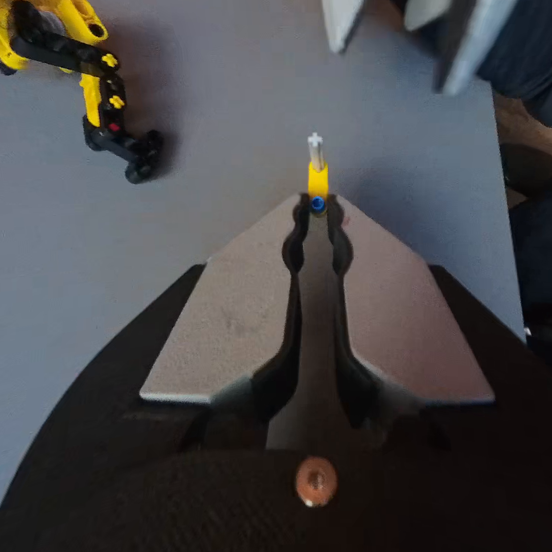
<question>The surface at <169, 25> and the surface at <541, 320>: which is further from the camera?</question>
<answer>The surface at <541, 320>.</answer>
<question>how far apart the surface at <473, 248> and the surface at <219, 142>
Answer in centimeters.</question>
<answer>Roughly 18.4cm.</answer>
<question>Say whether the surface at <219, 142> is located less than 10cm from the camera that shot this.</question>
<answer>No.</answer>
